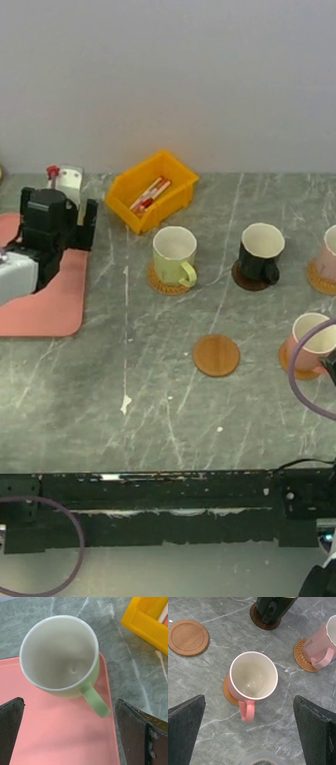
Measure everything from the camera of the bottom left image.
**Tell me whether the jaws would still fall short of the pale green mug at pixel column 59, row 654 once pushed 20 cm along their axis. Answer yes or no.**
No.

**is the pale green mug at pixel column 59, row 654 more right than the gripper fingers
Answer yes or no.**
No.

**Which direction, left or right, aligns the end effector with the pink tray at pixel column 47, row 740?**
It's left for the pink tray at pixel column 47, row 740.

